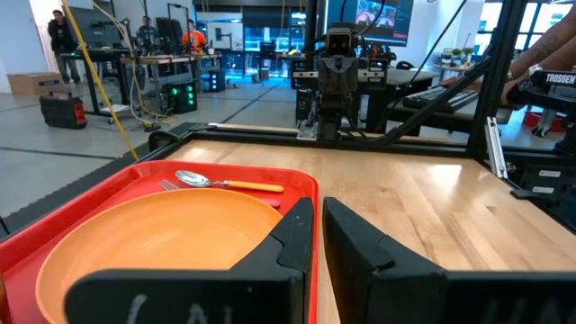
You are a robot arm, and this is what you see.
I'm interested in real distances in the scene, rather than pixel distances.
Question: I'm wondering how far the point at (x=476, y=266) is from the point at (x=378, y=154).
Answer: 0.407 metres

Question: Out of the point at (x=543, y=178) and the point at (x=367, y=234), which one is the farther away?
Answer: the point at (x=543, y=178)

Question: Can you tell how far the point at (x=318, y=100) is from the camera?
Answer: 0.732 metres

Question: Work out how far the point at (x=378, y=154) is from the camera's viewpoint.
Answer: 0.728 metres

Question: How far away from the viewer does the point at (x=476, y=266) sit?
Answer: 0.349 metres

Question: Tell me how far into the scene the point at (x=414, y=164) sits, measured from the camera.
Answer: 0.675 metres

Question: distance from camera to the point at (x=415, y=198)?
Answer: 0.516 metres

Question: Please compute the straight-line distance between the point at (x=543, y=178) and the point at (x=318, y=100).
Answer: 0.557 metres

